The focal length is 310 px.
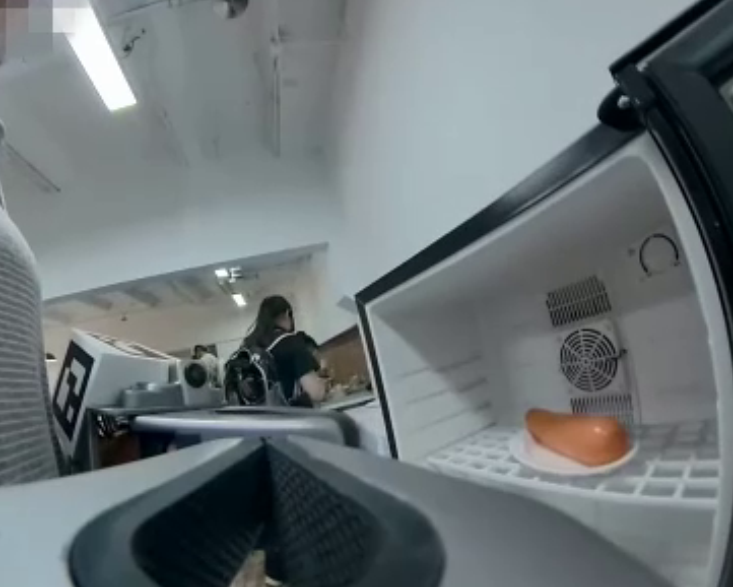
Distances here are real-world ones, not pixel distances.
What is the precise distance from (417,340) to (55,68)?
2.817m

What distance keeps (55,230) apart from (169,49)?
7.640ft

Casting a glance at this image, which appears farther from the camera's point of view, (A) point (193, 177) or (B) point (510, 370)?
(A) point (193, 177)

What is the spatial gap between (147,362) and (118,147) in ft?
10.707

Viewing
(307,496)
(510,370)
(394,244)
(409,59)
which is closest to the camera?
(307,496)

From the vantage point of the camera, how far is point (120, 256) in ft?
7.633

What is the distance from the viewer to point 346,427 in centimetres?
11.9

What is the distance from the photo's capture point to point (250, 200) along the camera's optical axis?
2.803 meters

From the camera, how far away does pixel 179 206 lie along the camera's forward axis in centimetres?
257.4

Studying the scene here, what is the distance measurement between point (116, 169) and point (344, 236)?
2540 mm

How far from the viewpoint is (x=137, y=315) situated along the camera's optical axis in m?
3.673

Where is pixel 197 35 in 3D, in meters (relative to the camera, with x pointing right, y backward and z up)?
(-1.010, -1.506, 1.821)

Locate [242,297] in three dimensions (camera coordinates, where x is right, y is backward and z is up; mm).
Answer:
(-1783, -4197, -60)

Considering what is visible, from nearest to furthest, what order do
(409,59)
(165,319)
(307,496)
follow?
1. (307,496)
2. (409,59)
3. (165,319)

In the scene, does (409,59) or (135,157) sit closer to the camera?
(409,59)

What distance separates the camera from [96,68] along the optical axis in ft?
3.301

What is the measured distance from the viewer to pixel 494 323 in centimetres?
52.5

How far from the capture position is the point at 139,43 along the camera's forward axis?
129.3 centimetres

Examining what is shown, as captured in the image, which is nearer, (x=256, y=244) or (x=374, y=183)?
(x=374, y=183)

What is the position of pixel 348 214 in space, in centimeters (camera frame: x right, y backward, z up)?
(-15.0, -282.6, 73.3)

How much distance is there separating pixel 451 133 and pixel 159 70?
2.077 metres

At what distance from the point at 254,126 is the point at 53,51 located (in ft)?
6.155

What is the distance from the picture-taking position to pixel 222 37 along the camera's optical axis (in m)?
1.615
